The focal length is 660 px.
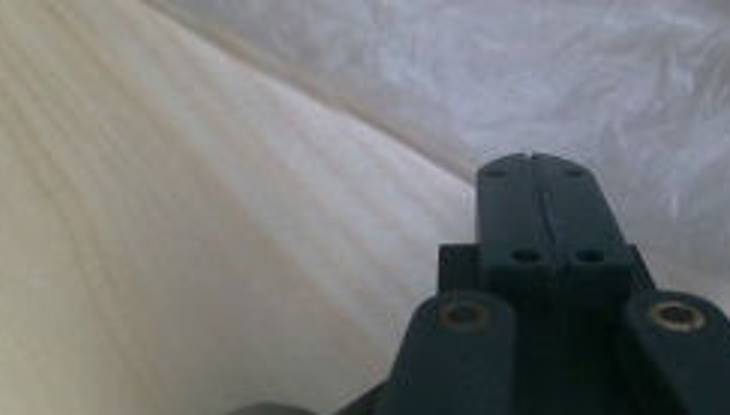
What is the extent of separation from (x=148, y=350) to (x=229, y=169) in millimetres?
35

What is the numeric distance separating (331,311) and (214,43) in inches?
2.41

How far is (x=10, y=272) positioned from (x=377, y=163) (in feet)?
0.235

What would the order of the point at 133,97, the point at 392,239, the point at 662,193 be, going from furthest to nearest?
1. the point at 133,97
2. the point at 392,239
3. the point at 662,193

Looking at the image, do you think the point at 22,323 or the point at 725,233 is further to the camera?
the point at 22,323

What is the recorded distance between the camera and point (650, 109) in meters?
0.099

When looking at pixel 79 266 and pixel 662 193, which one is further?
pixel 79 266

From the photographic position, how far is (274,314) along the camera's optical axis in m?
0.120

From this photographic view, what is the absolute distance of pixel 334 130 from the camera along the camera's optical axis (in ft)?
0.417

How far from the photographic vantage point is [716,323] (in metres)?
0.063

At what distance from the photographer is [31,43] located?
149 millimetres

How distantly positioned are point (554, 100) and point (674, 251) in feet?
0.104

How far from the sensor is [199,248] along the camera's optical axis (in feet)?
0.416

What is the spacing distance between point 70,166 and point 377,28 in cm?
6.6

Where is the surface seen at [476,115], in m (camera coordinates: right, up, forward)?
(0.021, 0.017, 0.118)

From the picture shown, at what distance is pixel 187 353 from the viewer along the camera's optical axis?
0.122m

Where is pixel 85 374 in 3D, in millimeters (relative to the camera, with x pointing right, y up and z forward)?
(-48, -29, 125)

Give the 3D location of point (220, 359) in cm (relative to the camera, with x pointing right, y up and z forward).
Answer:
(-2.4, -2.6, 12.0)

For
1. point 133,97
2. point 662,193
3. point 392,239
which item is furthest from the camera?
point 133,97

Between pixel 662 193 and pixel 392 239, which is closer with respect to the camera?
pixel 662 193

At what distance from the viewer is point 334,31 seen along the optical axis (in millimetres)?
133

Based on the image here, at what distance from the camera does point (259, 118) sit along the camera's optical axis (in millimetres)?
132

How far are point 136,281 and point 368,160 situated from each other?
4.7 cm
